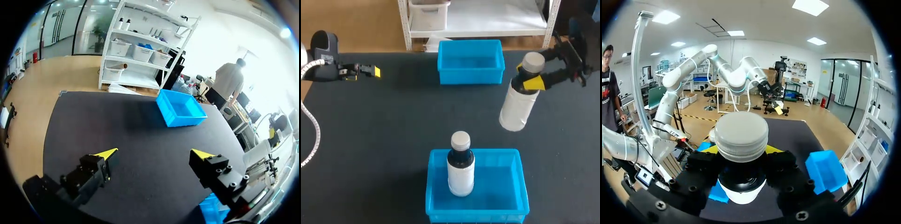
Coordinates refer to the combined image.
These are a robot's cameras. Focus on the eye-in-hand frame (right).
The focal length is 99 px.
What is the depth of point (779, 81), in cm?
244.3
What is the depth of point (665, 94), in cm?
49.5
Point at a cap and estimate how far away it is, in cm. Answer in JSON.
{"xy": [741, 134], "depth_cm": 7.3}
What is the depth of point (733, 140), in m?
0.07
